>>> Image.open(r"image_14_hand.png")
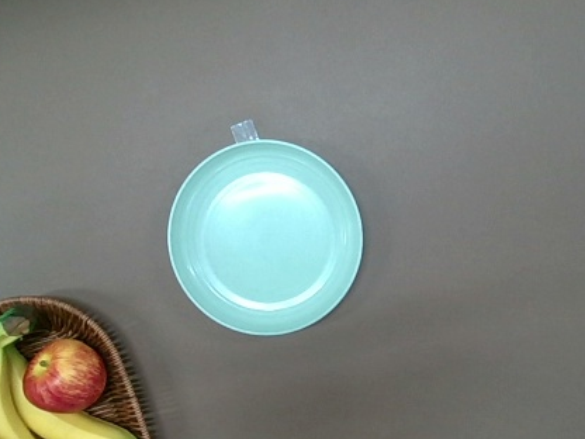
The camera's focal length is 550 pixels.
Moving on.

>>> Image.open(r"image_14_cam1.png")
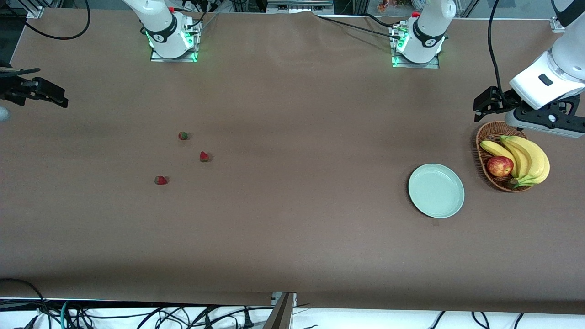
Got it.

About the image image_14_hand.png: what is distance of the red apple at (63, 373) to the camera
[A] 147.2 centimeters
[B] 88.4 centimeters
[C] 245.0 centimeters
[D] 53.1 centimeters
D
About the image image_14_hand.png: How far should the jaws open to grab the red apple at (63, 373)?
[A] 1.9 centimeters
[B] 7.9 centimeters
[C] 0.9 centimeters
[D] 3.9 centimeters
B
